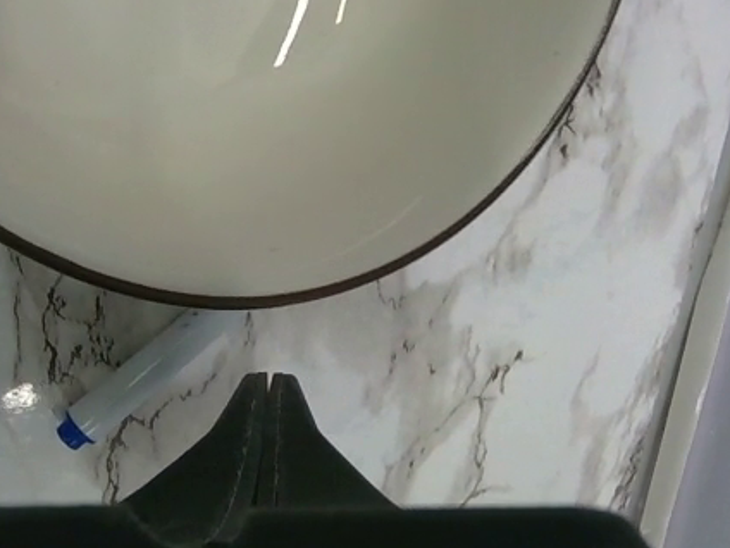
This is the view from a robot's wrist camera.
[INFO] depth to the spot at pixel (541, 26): 11.2 cm.
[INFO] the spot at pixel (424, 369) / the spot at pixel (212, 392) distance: 6.7 cm.
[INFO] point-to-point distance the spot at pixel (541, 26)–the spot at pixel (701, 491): 28.0 cm.
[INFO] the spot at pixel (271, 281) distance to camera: 9.6 cm.
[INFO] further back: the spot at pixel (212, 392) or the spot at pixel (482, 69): The spot at pixel (212, 392).
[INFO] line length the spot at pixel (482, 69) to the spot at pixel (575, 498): 21.0 cm.
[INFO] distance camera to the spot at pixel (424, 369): 20.5 cm.
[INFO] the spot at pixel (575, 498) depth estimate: 27.4 cm.
